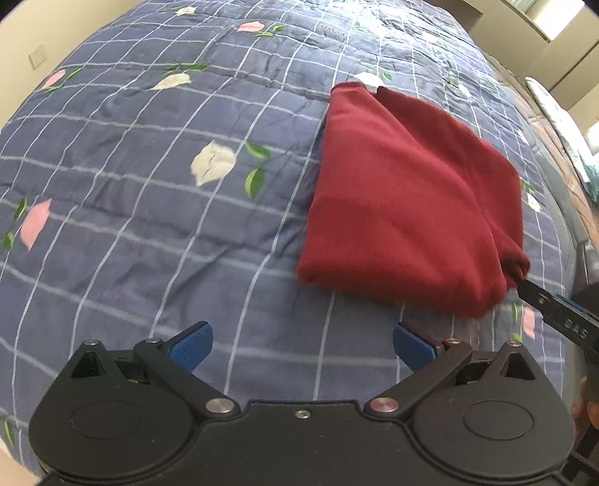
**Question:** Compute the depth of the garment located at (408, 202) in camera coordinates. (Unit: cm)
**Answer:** about 22.4 cm

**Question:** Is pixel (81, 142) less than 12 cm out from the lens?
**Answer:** no

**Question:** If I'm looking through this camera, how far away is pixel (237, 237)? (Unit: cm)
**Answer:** about 23.7 cm

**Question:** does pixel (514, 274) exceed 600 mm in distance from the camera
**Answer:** no

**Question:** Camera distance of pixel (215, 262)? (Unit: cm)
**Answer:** about 22.5 cm

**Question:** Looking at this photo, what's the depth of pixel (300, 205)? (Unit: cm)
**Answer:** about 26.2 cm

